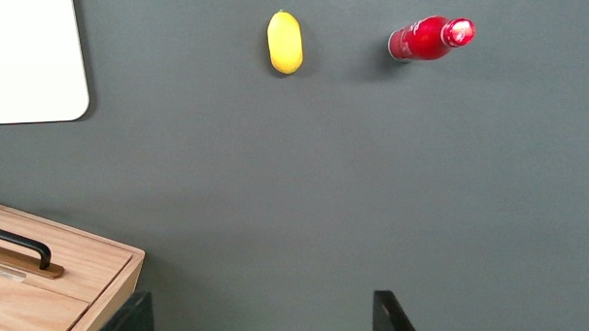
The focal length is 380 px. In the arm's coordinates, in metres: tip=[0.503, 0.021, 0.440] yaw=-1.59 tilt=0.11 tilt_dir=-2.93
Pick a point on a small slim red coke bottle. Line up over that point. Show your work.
Small slim red coke bottle: pixel (430, 38)
Where the gripper would land: (269, 139)
Offset right in the image ≈ 0.183 m
Offset up in the image ≈ 0.131 m
Image right, in the arm's axes = (cos(yaw), sin(yaw)) = (cos(-1.59), sin(-1.59)) = (-0.019, -1.000)
Image up, in the arm's axes = (-sin(yaw), cos(yaw)) = (1.000, -0.019)
Move = offset right × image right + offset up × image up = 0.183 × (-0.019, -1.000) + 0.131 × (1.000, -0.019) = (0.128, -0.185) m
Target = tip + move = (0.503, 0.021) + (0.128, -0.185) = (0.631, -0.164) m
Length of the move = √(0.128² + (-0.185)²) = 0.225 m
Lined up before the move (within 0.02 m)? 0.225 ≥ 0.02, so no
